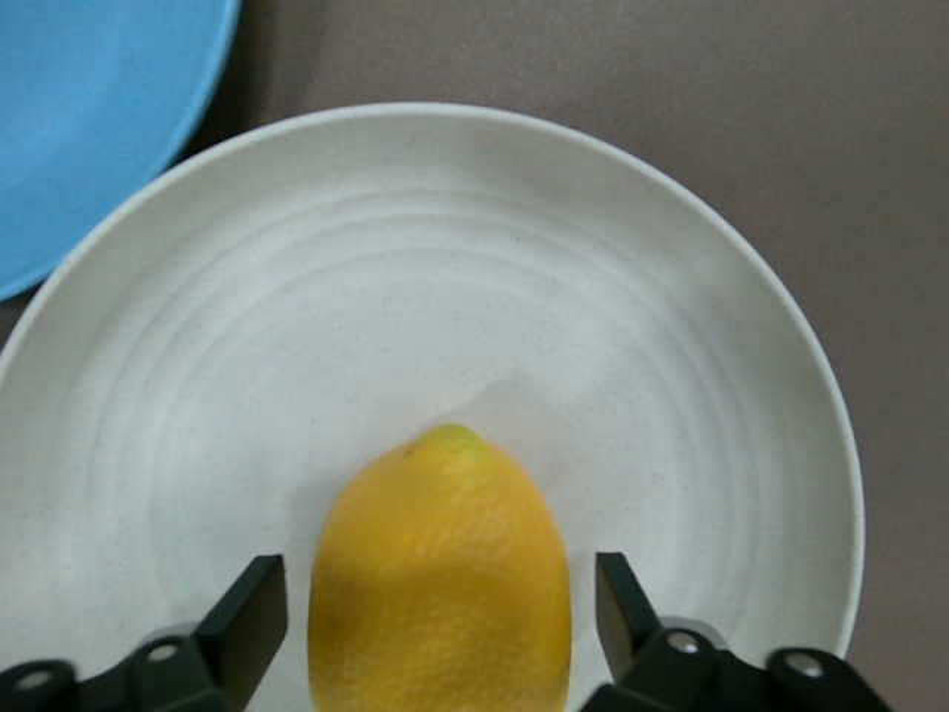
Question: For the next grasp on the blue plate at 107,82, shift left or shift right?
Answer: The answer is left.

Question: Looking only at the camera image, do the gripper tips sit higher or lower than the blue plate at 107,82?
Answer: In the camera image, the gripper tips appear lower than the blue plate at 107,82.

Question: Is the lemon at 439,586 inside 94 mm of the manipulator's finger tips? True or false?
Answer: True

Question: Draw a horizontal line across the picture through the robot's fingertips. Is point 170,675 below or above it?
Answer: Point 170,675 appears below the robot's fingertips in the picture.

